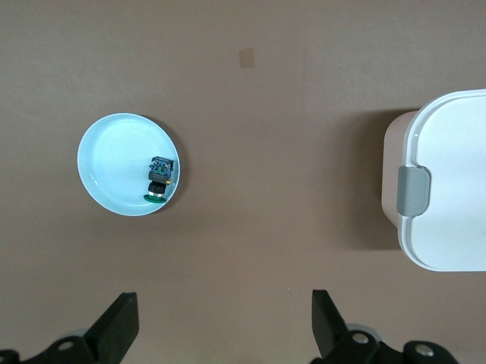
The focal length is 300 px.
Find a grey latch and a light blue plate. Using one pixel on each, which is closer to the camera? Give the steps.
Grey latch: at (415, 190), depth ≈ 36.4 cm
Light blue plate: at (115, 162), depth ≈ 53.5 cm
Comparison: 36.4 < 53.5
Closer: grey latch
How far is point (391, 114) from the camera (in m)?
0.49
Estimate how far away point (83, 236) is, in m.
0.57
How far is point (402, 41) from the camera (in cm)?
46.8
